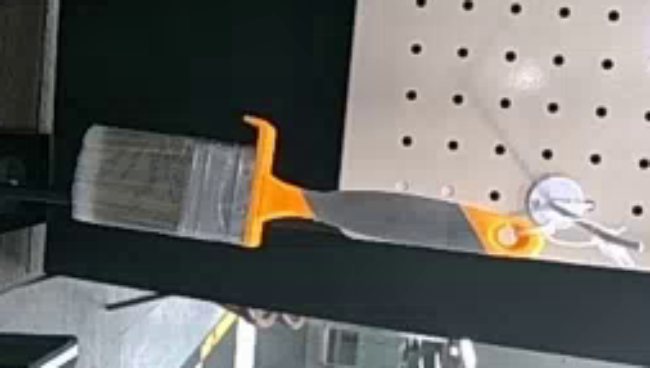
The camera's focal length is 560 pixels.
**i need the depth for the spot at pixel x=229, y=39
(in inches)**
17.3 inches

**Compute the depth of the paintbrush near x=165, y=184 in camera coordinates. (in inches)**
11.7 inches

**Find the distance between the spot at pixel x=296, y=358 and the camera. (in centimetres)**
280.0 centimetres

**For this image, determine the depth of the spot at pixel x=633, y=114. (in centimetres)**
36.0 centimetres

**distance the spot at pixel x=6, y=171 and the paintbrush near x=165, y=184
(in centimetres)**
23.3 centimetres

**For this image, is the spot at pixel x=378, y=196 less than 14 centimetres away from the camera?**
no

